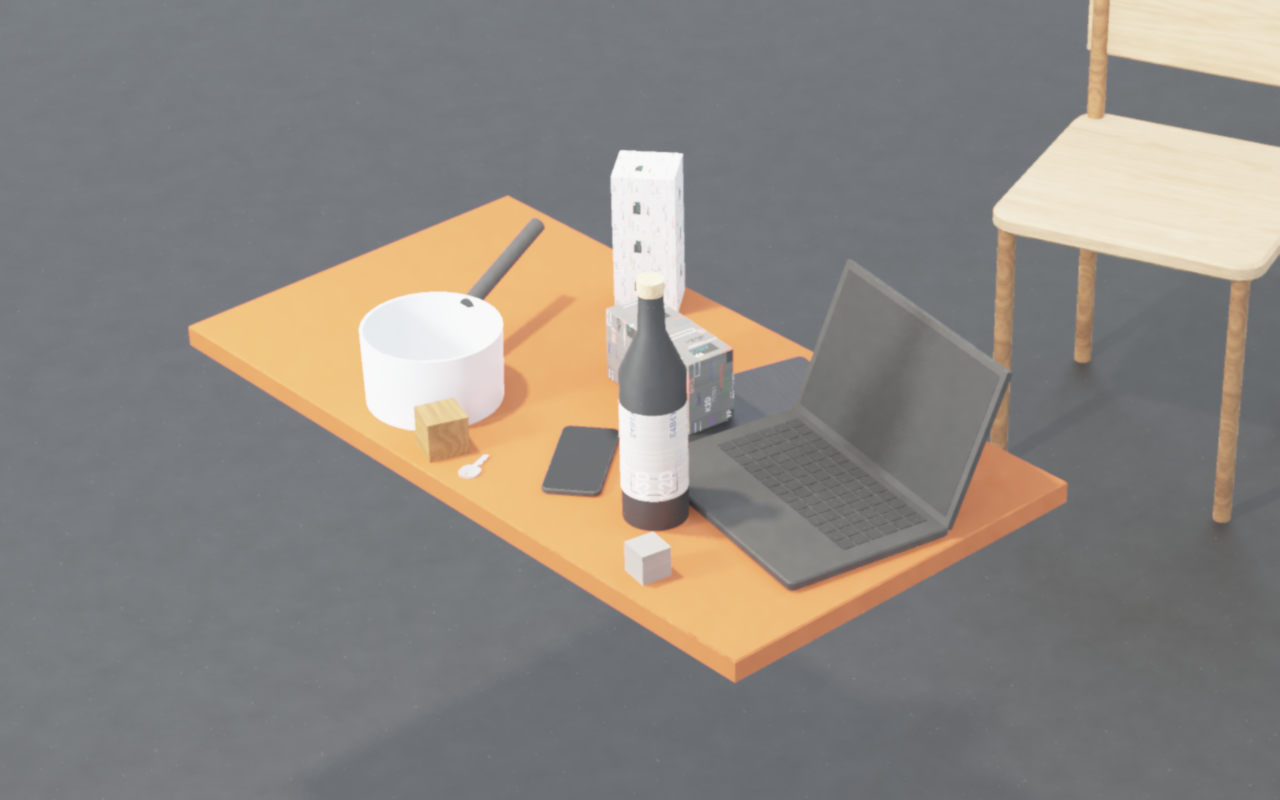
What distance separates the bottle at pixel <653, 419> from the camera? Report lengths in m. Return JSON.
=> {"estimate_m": 3.59}
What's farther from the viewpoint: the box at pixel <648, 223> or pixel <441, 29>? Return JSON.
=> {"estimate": "pixel <441, 29>"}
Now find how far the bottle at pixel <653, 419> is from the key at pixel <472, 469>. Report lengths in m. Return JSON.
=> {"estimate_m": 0.29}
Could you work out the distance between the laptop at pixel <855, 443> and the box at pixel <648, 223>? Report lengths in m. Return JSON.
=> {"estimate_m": 0.44}
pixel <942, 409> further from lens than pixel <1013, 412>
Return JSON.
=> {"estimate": false}
